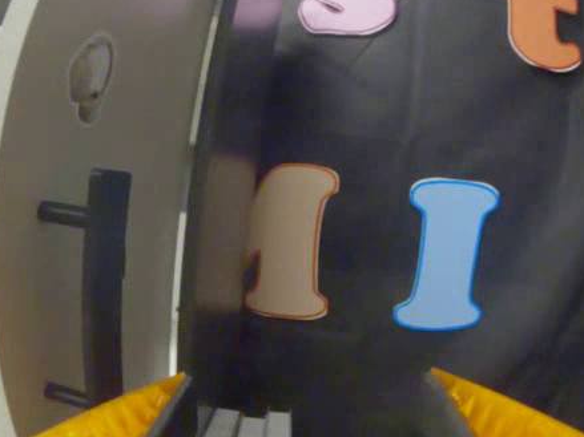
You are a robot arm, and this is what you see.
Operator: How distant is the spot at pixel [349, 356] from the spot at pixel [92, 425]? (Unit: cm) Return JSON.
Robot: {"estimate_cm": 75.7}
Operator: How far does the spot at pixel [262, 8] sit from the spot at pixel [303, 318]? (Unit: cm) Return JSON.
Robot: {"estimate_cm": 61.4}
Operator: Work out how far the spot at pixel [92, 425] is from the camera's viewpoint. (Unit: cm) Return JSON.
Robot: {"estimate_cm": 10.5}
Operator: What's the z-distance of the spot at pixel [262, 8] from the camera? (Unit: cm) Return JSON.
Robot: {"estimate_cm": 50.4}
Operator: What is the range offset of the spot at pixel [303, 318] behind the spot at pixel [198, 110]? (Unit: cm) Return JSON.
Robot: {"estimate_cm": 41.5}
Operator: Depth to the spot at pixel [355, 412], please. (Unit: cm) Return JSON.
Robot: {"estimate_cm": 81.8}
